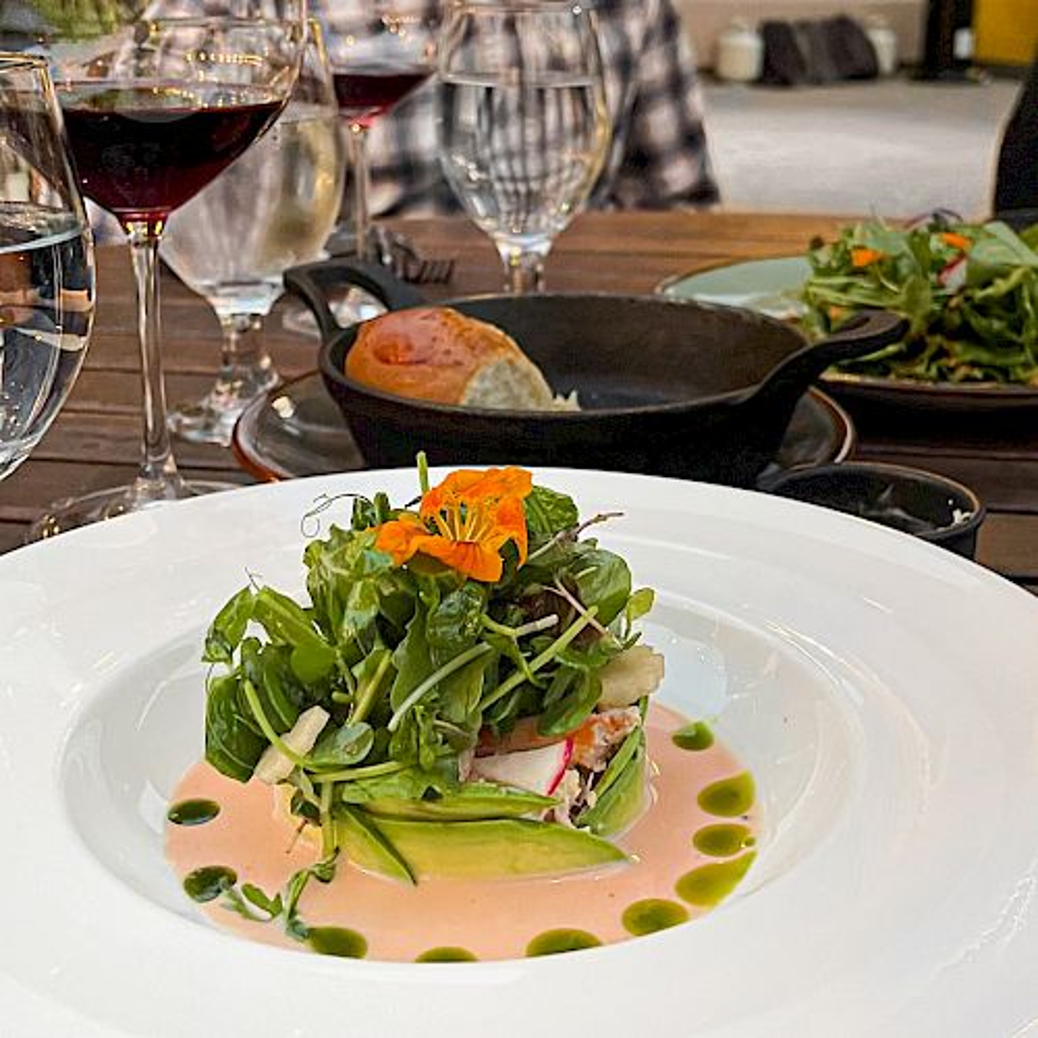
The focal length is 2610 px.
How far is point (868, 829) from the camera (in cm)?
62.6
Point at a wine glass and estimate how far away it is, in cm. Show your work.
Pixel: (258, 241)
Endpoints: (192, 436), (316, 25)
Size in the image = sqrt((316 - 192)**2 + (436 - 25)**2) = 429 px
True size ~ 17.0 cm
Distance from the camera = focal length * true size / size in the image = 2610 * 17.0 / 429 = 103.4 cm
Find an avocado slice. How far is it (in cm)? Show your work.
Pixel: (478, 848)
Endpoints: (337, 841), (625, 856)
Size in the image = sqrt((625 - 337)**2 + (856 - 841)**2) = 288 px
True size ~ 7.2 cm
Distance from the camera = focal length * true size / size in the image = 2610 * 7.2 / 288 = 65.2 cm
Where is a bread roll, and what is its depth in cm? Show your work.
Pixel: (447, 362)
Endpoints: (356, 341), (571, 405)
Size in the image = sqrt((571 - 356)**2 + (405 - 341)**2) = 224 px
True size ~ 7.7 cm
Distance from the camera = focal length * true size / size in the image = 2610 * 7.7 / 224 = 89.7 cm
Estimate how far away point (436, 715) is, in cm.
65.9
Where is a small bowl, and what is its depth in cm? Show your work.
Pixel: (891, 499)
Endpoints: (775, 476), (982, 520)
Size in the image = sqrt((982 - 775)**2 + (520 - 476)**2) = 212 px
True size ~ 6.8 cm
Distance from the camera = focal length * true size / size in the image = 2610 * 6.8 / 212 = 83.7 cm
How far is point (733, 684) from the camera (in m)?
0.731
